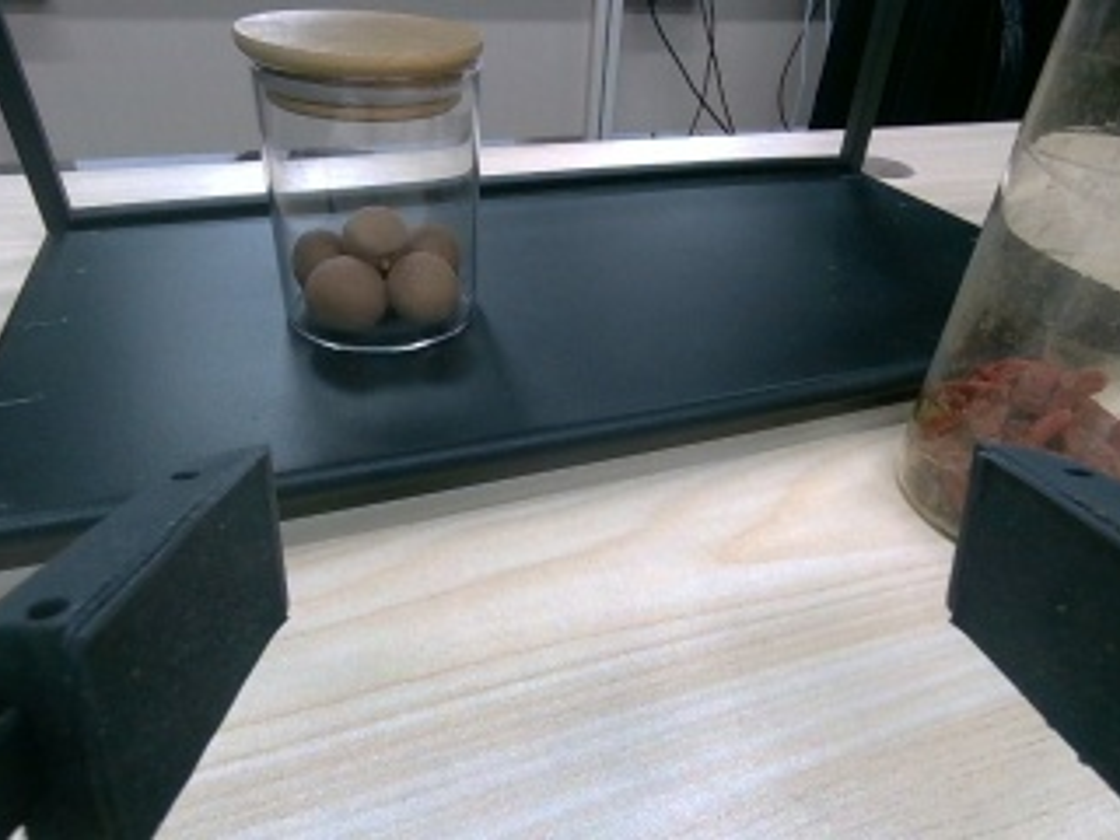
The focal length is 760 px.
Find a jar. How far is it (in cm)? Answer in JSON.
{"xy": [362, 75], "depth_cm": 18.8}
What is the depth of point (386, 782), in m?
0.133
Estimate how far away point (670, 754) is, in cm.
14.0
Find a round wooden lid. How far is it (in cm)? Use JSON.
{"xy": [316, 43], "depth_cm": 19.2}
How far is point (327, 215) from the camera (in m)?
0.212
